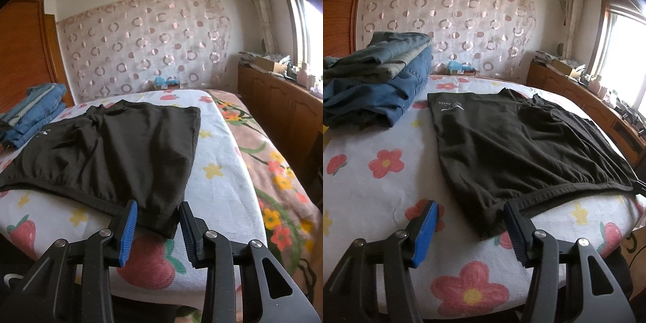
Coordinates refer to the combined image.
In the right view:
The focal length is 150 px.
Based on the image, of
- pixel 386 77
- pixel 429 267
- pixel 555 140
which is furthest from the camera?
pixel 555 140

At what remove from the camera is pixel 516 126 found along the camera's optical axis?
0.23 meters

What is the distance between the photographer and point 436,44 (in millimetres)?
1407

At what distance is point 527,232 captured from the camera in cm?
7.9

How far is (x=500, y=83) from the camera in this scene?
40.8 cm

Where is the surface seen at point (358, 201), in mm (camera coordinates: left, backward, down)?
(118, -104, 38)

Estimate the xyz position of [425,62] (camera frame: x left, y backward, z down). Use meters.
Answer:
(0.105, -0.229, -0.187)

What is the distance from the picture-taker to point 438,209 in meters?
0.12

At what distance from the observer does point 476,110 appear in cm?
24.4

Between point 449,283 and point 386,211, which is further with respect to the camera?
point 386,211

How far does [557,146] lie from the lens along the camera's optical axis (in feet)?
0.71

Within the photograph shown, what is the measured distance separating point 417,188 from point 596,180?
0.24 m

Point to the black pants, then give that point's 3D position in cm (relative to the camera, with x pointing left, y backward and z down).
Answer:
(512, 154), at (-3.0, -16.4, -0.8)

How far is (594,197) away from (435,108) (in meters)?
0.27

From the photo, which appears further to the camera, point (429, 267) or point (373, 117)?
point (373, 117)

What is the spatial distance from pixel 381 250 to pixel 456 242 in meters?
0.06

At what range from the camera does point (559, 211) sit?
0.14m

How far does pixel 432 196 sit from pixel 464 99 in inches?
7.95
